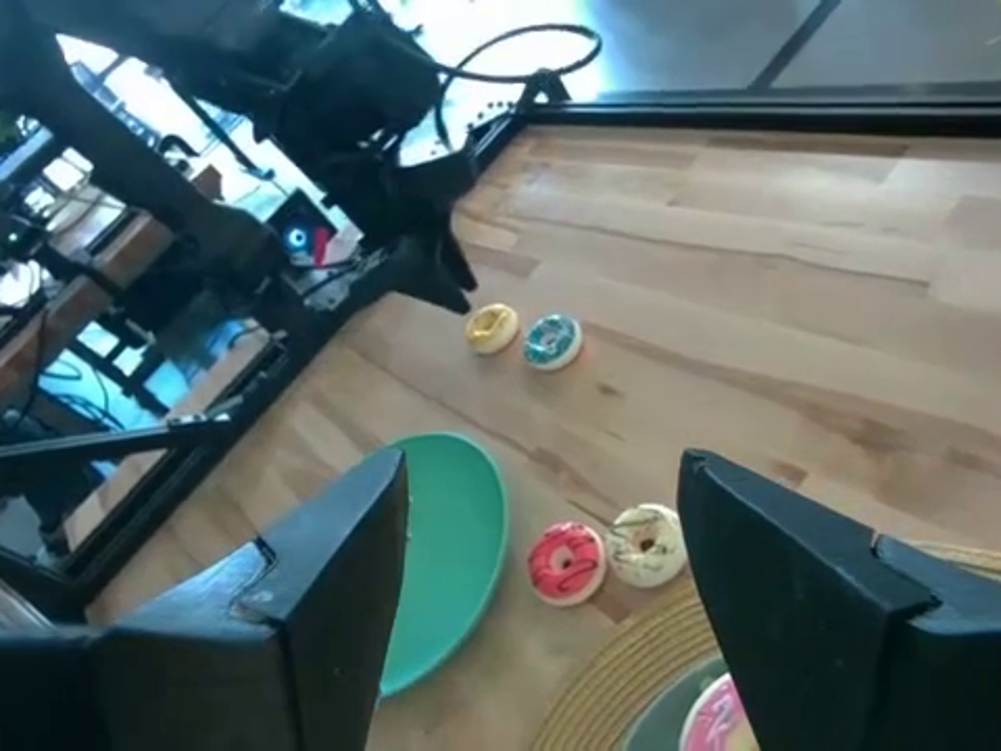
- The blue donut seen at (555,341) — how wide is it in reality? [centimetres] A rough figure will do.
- It's about 5 centimetres across.
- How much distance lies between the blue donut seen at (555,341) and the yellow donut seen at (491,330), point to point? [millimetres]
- I get 73 millimetres.
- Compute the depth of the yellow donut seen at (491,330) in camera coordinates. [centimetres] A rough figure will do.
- 58 centimetres or so.
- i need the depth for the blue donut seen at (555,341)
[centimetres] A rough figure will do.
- Estimated at 53 centimetres.
